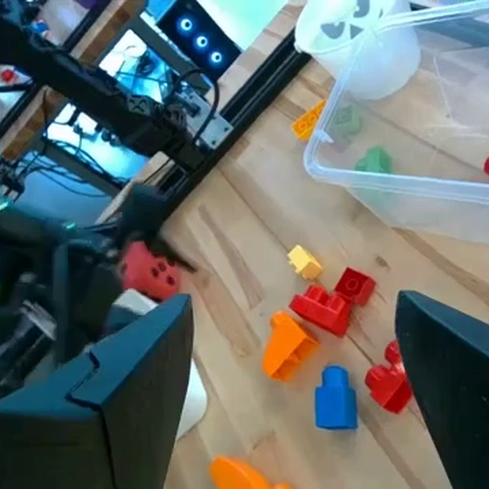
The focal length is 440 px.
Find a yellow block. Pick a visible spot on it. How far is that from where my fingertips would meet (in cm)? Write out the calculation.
Where the fingertips would meet: at (303, 318), depth ~ 10.9 cm
Yellow block: at (300, 258), depth ~ 53.3 cm
Forward = object depth - fingertip depth = 53.3 - 10.9 = 42.4 cm
Right of the fingertips ~ 3.8 cm
Down from the fingertips ~ 0.0 cm
Straight-line distance = sqrt(forward**2 + right**2 + down**2) = sqrt(42.4**2 + 3.8**2 + 0.0**2) = 42.6 cm
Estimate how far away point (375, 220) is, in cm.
52.7
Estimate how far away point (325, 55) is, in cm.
55.8
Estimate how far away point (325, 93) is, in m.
0.680
